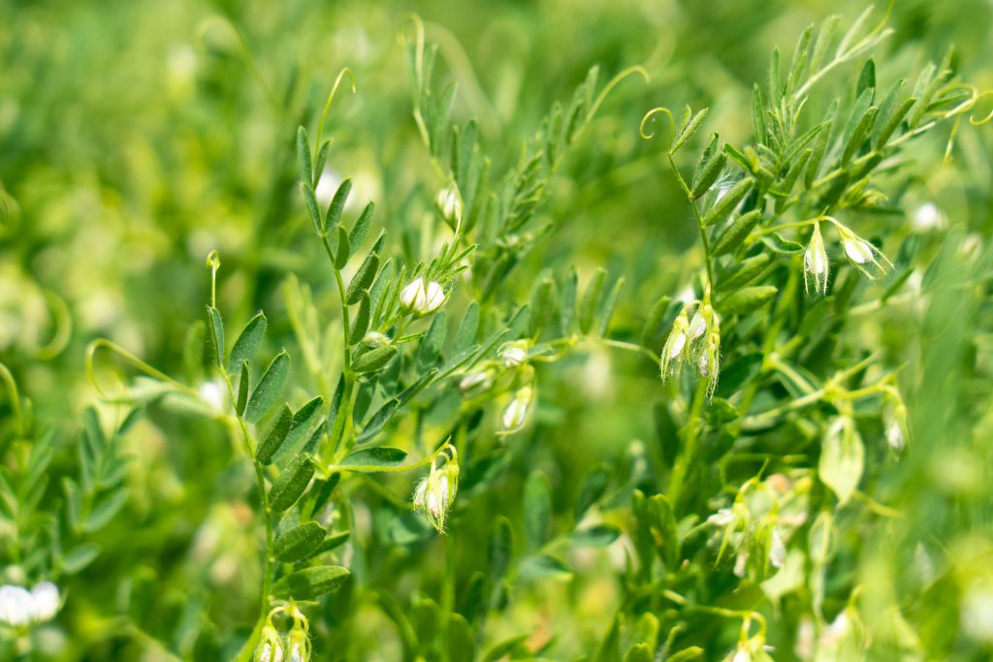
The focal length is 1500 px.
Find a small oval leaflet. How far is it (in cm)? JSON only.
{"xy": [311, 582], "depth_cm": 24.1}
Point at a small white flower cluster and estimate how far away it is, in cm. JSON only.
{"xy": [694, 343], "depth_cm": 24.1}
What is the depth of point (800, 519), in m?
0.265
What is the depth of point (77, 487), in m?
0.282
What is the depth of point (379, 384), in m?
0.251
